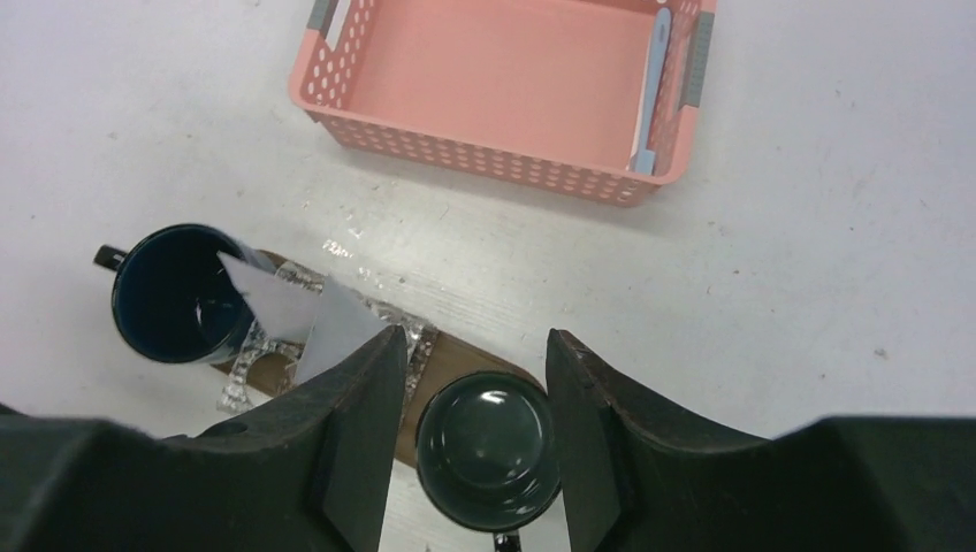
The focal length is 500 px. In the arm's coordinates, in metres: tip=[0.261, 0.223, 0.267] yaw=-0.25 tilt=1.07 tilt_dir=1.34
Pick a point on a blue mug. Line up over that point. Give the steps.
Blue mug: at (181, 313)
Spot straight below the gripper: (487, 360)
Gap right in the image: about -0.225 m
Gap up in the image: about 0.032 m
Image right, in the arm's axes = (cos(yaw), sin(yaw)) = (cos(-0.25), sin(-0.25)) = (0.969, -0.247)
Image up, in the arm's axes = (-sin(yaw), cos(yaw)) = (0.247, 0.969)
Move = gap right * image right + gap up * image up = -0.225 * (0.969, -0.247) + 0.032 * (0.247, 0.969) = (-0.210, 0.087) m
Goal = tip + move = (0.261, 0.223) + (-0.210, 0.087) = (0.051, 0.310) m
Length of the move = sqrt((-0.210)^2 + 0.087^2) = 0.227 m
Lined up before moving (within 0.02 m)? 0.227 >= 0.02, so no
